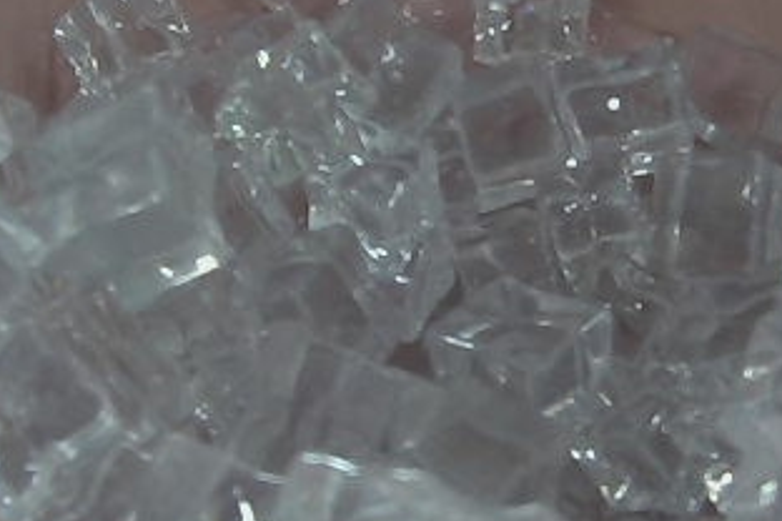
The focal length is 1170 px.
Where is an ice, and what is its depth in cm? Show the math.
Location: (532, 11)
Edge pixels: (476, 17), (589, 8)
Apparent size = √((589 − 476)² + (17 − 8)²) = 113 px
True size ≈ 2.3 cm
Distance from the camera = focal length × true size / apparent size = 1170 × 2.3 / 113 = 23.8 cm
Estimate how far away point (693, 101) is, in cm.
23.5
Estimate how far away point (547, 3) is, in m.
0.237
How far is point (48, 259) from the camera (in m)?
0.153
